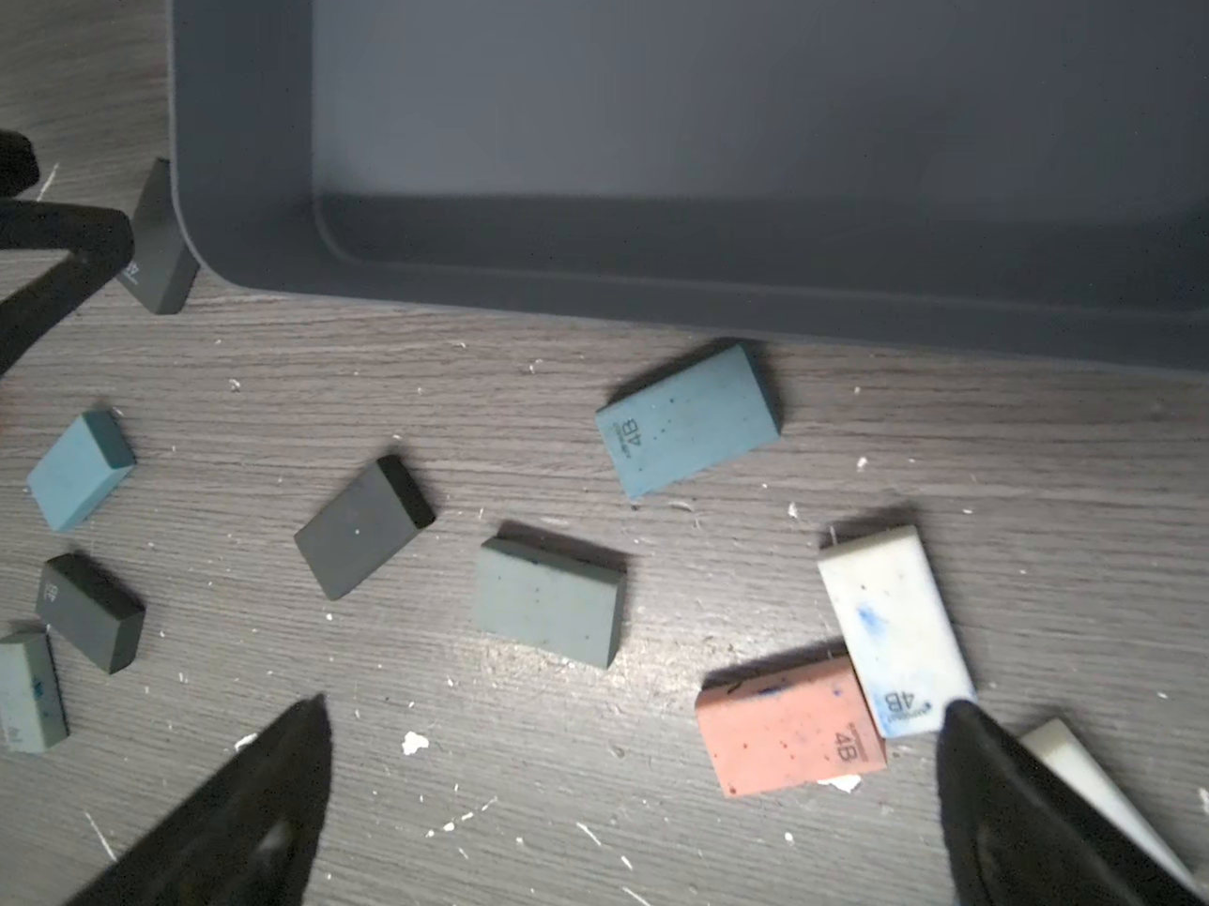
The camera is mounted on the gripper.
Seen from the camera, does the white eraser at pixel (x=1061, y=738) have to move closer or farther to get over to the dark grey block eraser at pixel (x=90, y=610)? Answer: Farther.
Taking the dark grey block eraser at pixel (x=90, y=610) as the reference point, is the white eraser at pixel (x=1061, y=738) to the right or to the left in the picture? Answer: Right.
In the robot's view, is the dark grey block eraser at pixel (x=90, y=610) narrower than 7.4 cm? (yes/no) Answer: Yes.
